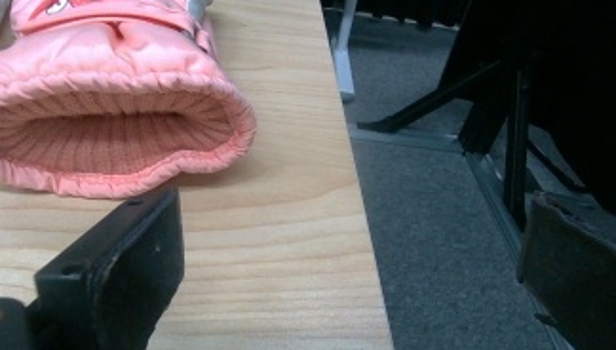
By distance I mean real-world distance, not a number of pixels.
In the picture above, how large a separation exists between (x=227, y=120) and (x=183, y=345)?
80 mm

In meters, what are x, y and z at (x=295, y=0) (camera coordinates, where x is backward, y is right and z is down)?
(-0.369, -0.011, -0.153)

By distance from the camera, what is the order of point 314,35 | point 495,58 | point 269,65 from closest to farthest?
point 269,65, point 314,35, point 495,58

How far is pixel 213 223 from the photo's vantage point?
6.33 inches

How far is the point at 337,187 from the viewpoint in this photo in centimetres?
18.9

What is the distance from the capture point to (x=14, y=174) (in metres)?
0.15

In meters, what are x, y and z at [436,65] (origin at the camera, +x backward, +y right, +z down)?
(-1.829, 0.564, -0.479)

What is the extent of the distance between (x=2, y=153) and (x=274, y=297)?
10.8 cm

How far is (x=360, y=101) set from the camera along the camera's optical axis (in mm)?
1472

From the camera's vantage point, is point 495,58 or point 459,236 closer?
point 459,236

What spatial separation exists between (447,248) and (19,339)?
103.3 cm

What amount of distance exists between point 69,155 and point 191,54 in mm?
60

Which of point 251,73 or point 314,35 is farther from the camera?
point 314,35

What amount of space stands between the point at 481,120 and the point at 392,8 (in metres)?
1.10

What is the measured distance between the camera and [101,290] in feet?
0.20

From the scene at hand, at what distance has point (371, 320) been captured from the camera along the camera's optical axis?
13.9 centimetres

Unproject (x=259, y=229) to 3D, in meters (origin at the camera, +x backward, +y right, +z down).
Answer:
(-0.163, -0.019, 0.021)

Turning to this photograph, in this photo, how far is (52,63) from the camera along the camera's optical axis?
0.13 metres

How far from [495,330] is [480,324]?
1.27 inches

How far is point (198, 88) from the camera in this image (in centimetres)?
13.8

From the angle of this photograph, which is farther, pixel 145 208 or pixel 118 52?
pixel 118 52

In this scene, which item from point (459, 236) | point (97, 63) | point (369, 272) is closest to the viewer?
point (97, 63)

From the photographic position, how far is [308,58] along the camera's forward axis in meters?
0.29
